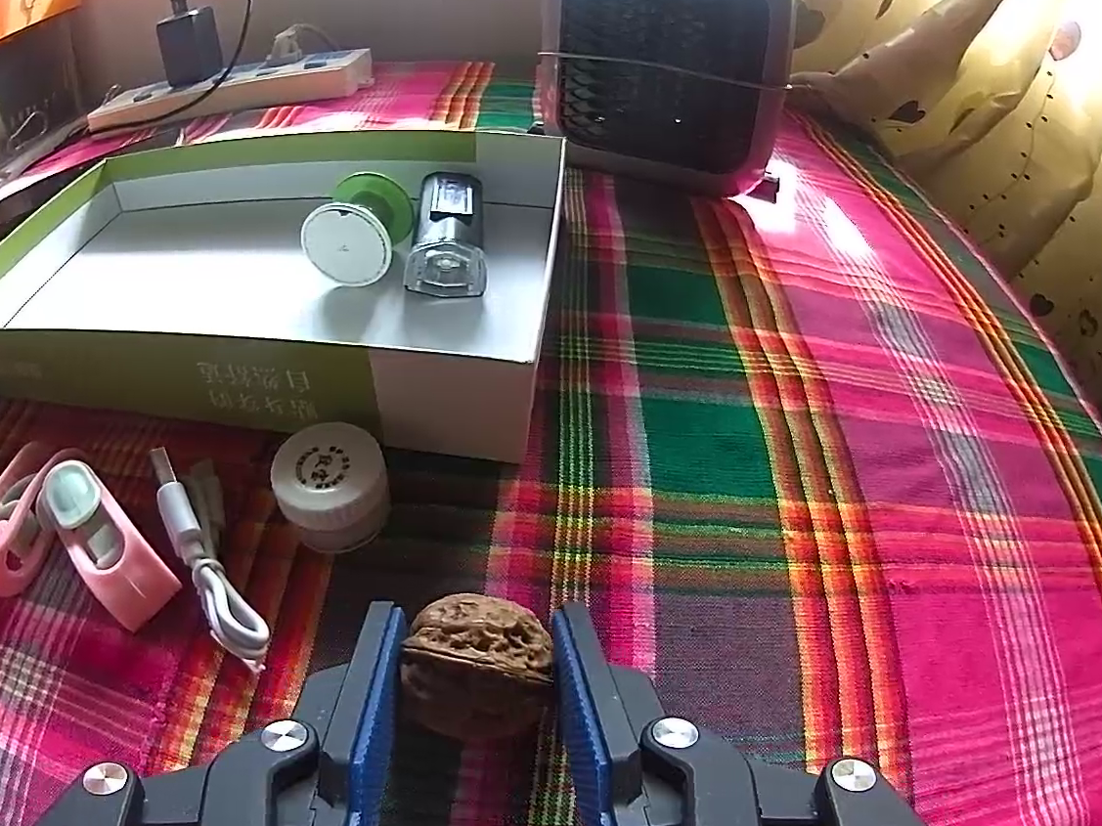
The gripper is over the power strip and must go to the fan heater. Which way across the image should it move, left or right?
Right.
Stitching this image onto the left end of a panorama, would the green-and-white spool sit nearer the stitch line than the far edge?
No.
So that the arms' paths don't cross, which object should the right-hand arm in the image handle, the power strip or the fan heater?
The fan heater.
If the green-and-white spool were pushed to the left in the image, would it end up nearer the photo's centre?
No.
